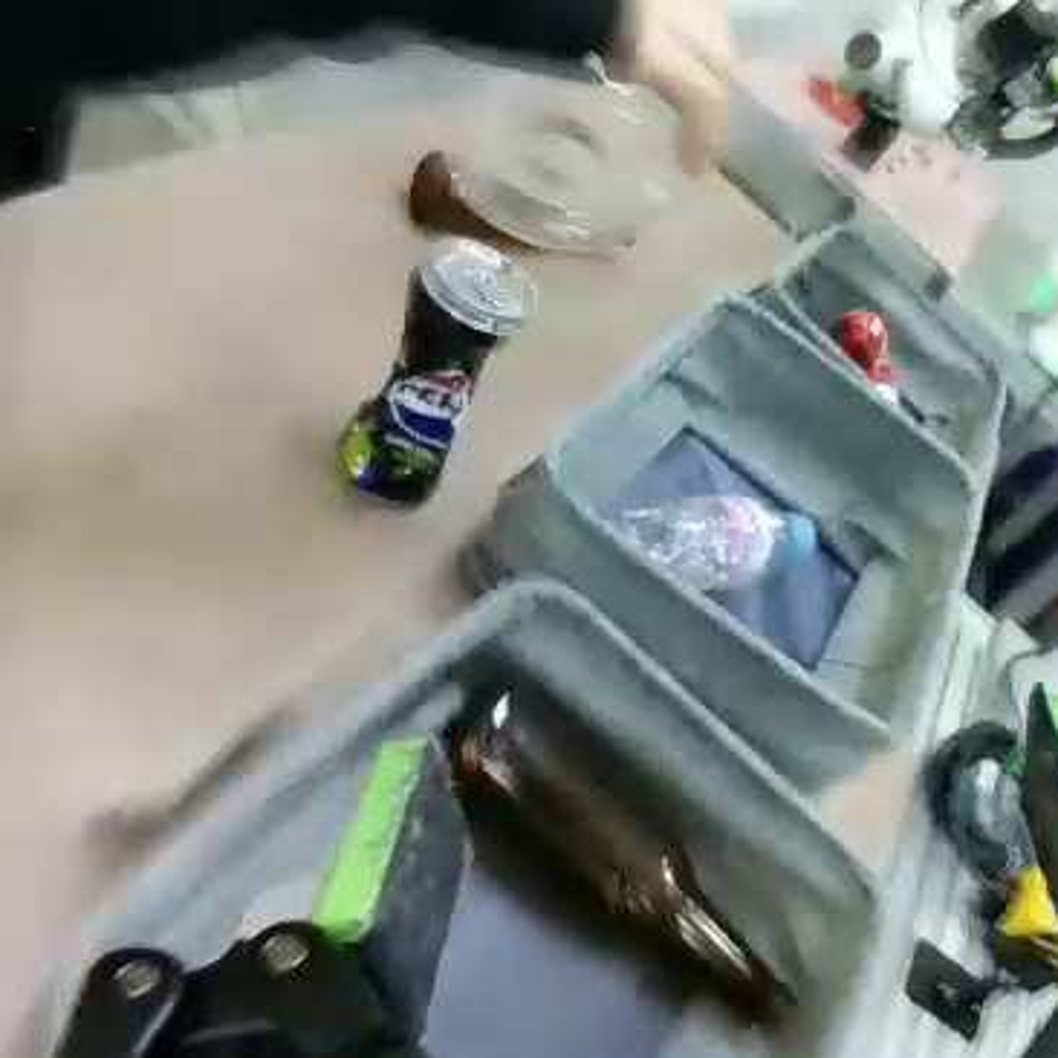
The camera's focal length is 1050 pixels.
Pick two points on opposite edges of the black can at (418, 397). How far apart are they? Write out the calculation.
Real size: about 13.5 cm
Opposite edges: (370, 494), (492, 250)
Size in the image = sqrt((492 - 370)^2 + (494 - 250)^2) = 273 px
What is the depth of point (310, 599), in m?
0.451
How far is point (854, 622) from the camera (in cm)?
66.0
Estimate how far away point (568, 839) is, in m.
0.407
